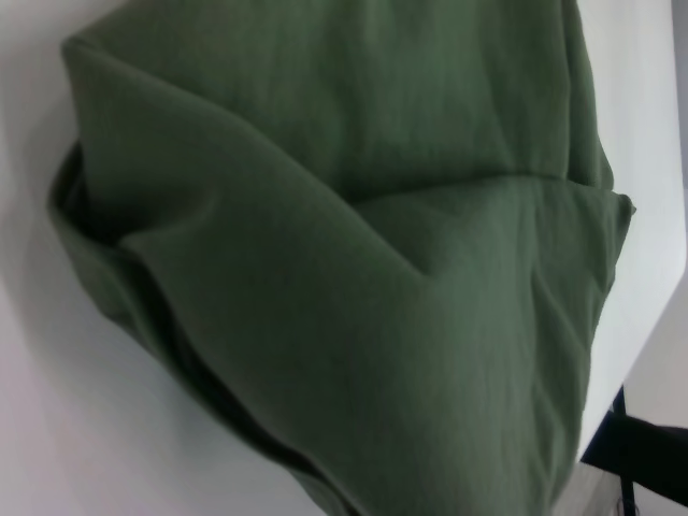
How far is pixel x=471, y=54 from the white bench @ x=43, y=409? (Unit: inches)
7.7 in

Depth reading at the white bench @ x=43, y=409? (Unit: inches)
5.4 in

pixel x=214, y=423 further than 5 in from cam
yes

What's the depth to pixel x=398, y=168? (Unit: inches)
8.5 in

